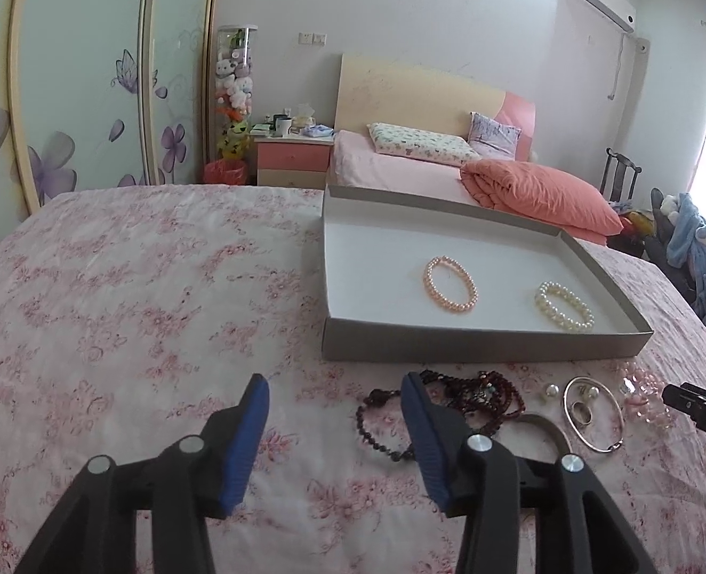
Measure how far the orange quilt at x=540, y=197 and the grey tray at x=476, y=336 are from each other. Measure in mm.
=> 1185
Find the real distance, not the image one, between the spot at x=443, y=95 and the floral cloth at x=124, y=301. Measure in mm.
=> 2253
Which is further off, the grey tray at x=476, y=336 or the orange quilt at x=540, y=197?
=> orange quilt
